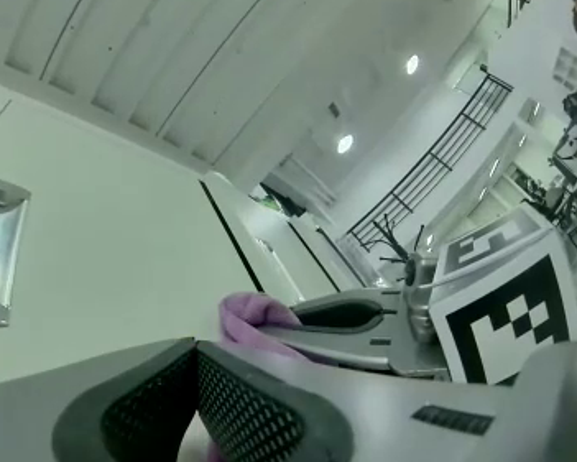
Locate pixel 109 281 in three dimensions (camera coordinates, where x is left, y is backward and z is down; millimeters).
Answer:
(114, -133, 37)

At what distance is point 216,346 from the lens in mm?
98

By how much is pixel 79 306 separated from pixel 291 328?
5.50 inches

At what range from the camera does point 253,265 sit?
0.988ft

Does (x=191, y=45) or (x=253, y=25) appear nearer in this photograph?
(x=191, y=45)

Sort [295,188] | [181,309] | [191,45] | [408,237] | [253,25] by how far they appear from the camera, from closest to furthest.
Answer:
1. [181,309]
2. [191,45]
3. [253,25]
4. [295,188]
5. [408,237]

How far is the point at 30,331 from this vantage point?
0.072m

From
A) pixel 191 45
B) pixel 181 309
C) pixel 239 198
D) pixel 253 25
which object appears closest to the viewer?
pixel 181 309

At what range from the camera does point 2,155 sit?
0.101m

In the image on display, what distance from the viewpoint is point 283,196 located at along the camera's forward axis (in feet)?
19.281

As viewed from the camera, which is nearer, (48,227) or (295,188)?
(48,227)

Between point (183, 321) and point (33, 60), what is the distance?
1370 millimetres

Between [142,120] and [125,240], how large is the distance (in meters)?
1.341

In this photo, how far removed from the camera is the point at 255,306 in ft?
0.598

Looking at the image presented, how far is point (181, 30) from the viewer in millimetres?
931

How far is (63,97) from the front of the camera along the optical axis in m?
0.730

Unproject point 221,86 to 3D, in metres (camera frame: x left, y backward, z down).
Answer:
(0.351, -1.287, -0.857)

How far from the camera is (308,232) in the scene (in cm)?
71.0

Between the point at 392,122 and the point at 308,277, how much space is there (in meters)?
7.308

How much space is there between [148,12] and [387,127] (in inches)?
268.66

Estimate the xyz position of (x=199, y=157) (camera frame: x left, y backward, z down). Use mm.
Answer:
(585, -1567, -511)

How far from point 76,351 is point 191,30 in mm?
1431

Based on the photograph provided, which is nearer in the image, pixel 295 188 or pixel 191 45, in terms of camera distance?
pixel 191 45
